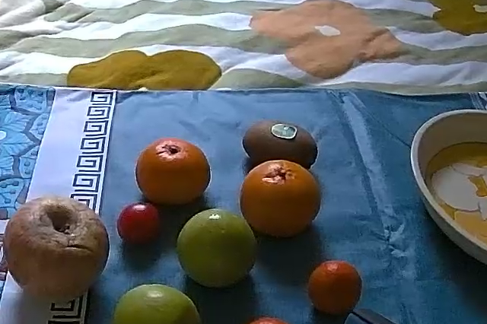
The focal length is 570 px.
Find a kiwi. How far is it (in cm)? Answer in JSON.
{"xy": [269, 138], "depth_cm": 46.9}
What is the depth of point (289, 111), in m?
0.55
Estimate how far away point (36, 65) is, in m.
1.00
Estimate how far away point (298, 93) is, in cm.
57.5
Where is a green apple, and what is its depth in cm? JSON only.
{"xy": [155, 320], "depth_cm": 33.3}
